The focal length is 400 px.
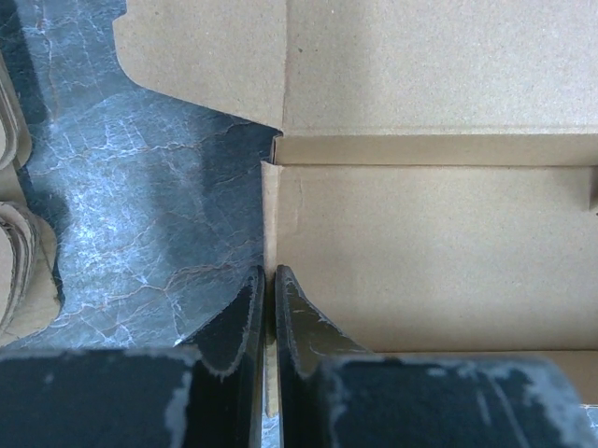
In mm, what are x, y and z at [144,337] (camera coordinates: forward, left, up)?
(172, 68, -50)

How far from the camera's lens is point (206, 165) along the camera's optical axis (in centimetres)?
17.0

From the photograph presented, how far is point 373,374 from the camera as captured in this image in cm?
3.3

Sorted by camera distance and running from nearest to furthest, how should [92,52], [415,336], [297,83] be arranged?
1. [297,83]
2. [92,52]
3. [415,336]

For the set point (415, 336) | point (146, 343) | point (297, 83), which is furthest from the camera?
point (415, 336)

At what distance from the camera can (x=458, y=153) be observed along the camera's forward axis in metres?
0.161

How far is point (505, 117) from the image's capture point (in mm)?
134

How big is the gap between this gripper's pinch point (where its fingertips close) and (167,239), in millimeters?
51

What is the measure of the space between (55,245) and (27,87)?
61 mm

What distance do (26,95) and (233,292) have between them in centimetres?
11.4

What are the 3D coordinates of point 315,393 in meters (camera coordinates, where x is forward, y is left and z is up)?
(0.033, -0.001, -0.014)

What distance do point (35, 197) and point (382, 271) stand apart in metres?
0.150

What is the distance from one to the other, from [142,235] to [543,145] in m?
0.158

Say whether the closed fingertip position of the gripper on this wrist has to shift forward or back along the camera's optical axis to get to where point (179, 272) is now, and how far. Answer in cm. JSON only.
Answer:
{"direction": "forward", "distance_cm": 2.4}

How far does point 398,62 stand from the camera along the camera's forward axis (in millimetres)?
129

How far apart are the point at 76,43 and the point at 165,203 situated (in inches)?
2.73

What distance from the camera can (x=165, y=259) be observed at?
0.170 m

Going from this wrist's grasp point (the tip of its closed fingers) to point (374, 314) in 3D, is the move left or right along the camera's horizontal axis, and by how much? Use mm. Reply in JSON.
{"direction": "right", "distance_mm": 46}

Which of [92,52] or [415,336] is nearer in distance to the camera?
[92,52]

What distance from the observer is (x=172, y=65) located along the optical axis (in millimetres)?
126

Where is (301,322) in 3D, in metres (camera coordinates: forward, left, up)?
(0.091, 0.000, -0.022)

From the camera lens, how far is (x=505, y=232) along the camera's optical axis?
19.0 cm

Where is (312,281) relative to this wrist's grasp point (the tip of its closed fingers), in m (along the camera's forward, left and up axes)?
(0.038, -0.017, -0.007)

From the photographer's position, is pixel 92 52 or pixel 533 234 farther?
pixel 533 234

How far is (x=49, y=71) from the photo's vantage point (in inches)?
5.79

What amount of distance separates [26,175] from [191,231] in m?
0.067
